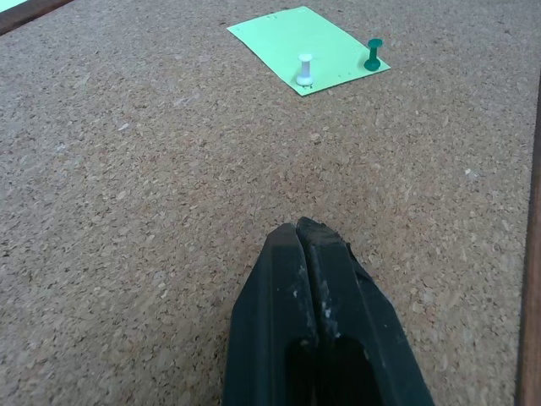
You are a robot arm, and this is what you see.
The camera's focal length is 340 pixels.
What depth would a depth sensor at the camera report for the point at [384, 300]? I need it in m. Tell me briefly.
Somewhere near 0.070 metres.
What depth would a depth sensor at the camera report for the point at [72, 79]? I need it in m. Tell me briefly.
Somewhere near 0.154 metres.
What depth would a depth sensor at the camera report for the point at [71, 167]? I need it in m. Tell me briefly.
Somewhere near 0.123 metres.
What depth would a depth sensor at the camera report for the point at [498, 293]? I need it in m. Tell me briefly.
Somewhere near 0.096 metres.
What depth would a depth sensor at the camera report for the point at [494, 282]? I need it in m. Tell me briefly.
Somewhere near 0.098 metres.
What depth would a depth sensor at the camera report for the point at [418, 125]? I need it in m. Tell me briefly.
Somewhere near 0.138 metres.
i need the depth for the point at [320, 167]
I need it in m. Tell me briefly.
Around 0.124 metres.
